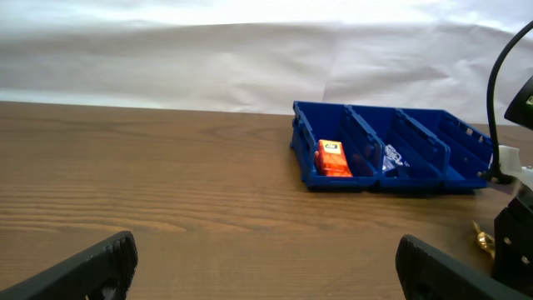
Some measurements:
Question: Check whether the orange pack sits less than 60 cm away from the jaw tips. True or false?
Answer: True

